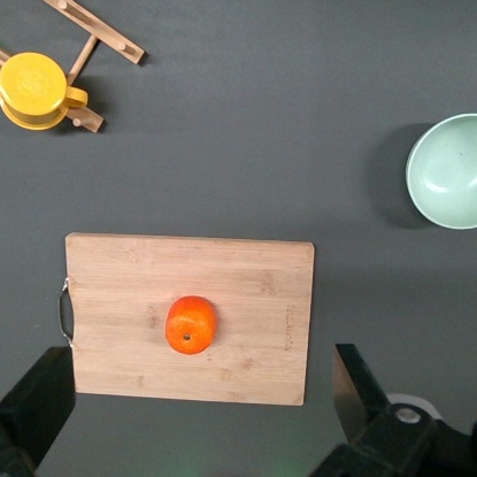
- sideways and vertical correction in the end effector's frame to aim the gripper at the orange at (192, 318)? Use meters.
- 0.041m to the left / 0.112m down
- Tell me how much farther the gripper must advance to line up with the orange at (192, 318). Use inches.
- 15.0in
